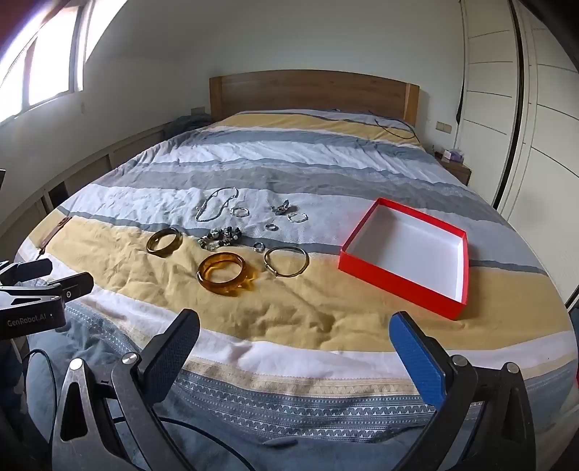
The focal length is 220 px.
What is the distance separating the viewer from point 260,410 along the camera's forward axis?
0.583 ft

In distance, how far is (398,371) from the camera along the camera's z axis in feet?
0.663

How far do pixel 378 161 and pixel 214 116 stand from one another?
172.8 centimetres

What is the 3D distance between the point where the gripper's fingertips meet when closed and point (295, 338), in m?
0.142

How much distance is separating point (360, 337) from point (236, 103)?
211.1 centimetres

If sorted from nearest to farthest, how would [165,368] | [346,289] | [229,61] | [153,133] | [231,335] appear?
[165,368] < [231,335] < [346,289] < [229,61] < [153,133]

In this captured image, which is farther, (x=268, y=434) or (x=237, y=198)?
(x=237, y=198)

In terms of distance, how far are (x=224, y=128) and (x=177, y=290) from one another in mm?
1462

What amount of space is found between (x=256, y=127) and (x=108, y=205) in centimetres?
114.6

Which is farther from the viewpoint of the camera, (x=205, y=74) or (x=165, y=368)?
(x=205, y=74)

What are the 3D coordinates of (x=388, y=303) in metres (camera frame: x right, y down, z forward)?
(0.130, 0.078, 0.285)

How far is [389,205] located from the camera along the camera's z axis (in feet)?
1.442

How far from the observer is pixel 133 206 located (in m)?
0.501

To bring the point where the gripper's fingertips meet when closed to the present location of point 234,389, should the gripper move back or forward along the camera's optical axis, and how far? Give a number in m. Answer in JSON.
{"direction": "forward", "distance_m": 0.061}

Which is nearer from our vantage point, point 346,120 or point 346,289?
point 346,289

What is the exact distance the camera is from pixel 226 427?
0.155 metres

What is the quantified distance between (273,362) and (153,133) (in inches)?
87.42

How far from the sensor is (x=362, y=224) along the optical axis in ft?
1.260

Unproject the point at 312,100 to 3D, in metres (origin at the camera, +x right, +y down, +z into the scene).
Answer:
(0.146, -1.237, 1.593)

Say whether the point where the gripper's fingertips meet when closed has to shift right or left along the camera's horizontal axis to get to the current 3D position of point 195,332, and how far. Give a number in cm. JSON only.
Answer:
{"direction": "left", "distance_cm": 4.8}

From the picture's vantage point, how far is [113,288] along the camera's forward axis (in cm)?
28.0

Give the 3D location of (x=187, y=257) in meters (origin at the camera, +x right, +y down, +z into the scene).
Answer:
(-0.178, 0.017, 0.340)

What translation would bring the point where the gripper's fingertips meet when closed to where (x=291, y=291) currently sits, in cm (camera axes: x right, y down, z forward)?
(-0.6, 2.4, 17.1)

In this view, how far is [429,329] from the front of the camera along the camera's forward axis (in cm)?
24.2

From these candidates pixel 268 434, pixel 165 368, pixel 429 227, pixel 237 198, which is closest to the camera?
pixel 165 368

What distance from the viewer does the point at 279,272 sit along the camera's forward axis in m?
0.338

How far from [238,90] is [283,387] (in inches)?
85.08
